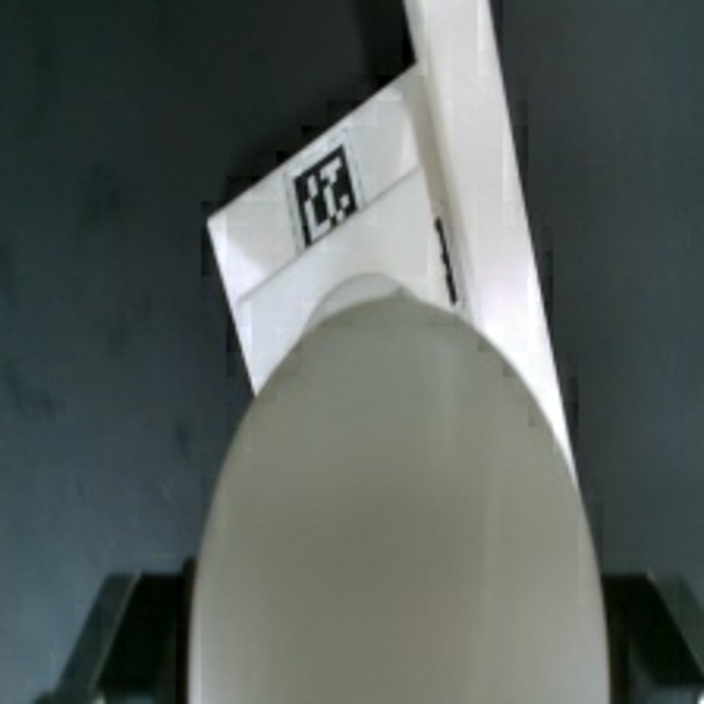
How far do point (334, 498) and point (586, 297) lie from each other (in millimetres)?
170

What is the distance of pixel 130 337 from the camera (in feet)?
0.662

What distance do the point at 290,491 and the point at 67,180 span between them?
0.551 feet

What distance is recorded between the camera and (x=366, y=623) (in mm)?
67

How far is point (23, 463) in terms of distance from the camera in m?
0.208

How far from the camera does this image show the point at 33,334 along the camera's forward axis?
20.1 cm

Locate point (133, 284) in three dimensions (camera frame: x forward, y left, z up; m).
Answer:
(0.199, 0.089, 0.014)

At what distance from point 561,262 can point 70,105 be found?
0.642 ft

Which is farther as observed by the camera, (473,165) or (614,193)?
(614,193)

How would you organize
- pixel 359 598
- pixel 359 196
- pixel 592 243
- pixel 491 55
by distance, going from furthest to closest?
pixel 592 243 > pixel 359 196 > pixel 491 55 > pixel 359 598

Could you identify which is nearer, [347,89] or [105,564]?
[347,89]

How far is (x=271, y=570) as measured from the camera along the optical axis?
0.068 m

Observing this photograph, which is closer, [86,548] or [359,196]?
[359,196]

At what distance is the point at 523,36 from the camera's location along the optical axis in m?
0.191

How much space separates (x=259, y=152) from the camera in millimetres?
193

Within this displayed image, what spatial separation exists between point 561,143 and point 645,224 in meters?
0.041

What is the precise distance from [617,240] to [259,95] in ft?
0.483

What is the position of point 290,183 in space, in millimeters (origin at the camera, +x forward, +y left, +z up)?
(190, 25, 35)

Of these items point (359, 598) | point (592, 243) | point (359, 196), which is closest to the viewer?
point (359, 598)

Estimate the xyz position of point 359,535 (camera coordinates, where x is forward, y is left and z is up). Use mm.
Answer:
(68, 0, -15)

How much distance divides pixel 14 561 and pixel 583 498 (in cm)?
24.6

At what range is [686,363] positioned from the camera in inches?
8.33

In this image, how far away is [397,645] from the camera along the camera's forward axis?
2.62 inches
